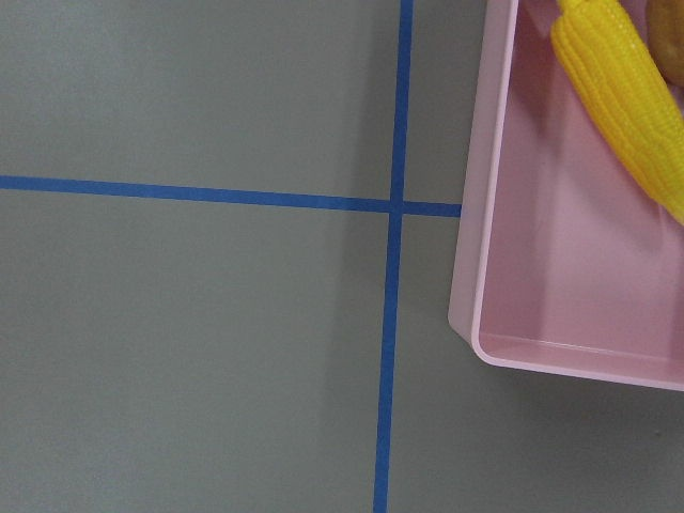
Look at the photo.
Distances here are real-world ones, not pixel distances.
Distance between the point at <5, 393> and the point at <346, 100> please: approx. 34.0 cm
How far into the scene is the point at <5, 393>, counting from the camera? approx. 37.1 cm
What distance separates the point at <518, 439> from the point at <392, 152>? approx. 23.7 cm
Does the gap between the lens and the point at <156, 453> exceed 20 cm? yes
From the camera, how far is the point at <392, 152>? approx. 38.3 cm
